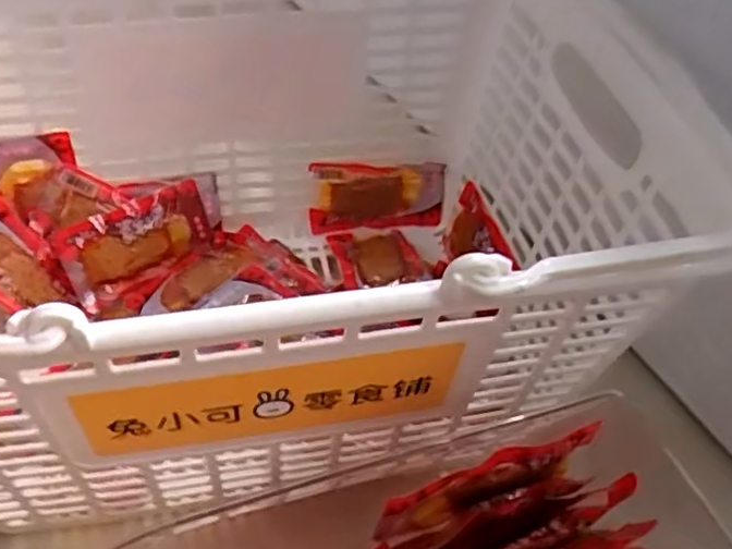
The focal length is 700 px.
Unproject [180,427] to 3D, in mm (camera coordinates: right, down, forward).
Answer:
(-87, 72, 325)

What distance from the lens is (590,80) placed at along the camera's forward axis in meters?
0.45

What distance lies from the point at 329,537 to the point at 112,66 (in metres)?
0.34

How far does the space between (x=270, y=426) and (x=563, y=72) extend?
11.36 inches

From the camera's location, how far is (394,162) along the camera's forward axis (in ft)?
1.82

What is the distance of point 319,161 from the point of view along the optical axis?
0.55 m

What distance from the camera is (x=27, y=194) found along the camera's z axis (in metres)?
0.51

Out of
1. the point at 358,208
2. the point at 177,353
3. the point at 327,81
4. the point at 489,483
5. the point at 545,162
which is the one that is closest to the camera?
the point at 177,353

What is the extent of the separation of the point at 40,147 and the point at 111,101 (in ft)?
0.21

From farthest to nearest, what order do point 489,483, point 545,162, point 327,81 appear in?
point 327,81
point 545,162
point 489,483

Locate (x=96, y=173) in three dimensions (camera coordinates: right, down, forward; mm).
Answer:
(-204, -76, 519)

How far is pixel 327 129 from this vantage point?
528 millimetres

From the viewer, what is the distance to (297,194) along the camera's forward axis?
0.57 metres

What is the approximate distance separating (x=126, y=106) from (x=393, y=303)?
1.034 feet

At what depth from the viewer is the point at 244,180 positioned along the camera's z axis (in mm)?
553

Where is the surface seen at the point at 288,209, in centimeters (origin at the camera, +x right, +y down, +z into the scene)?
(-6.4, -5.3, 57.2)

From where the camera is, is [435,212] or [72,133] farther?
[435,212]

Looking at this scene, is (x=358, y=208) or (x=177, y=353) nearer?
(x=177, y=353)

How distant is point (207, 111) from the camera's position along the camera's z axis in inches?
19.83

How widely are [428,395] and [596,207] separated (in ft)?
0.51

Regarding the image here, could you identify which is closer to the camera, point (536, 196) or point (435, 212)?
point (536, 196)

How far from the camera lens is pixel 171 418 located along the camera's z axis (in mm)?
315

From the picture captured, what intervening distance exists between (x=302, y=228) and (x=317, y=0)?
18.4cm
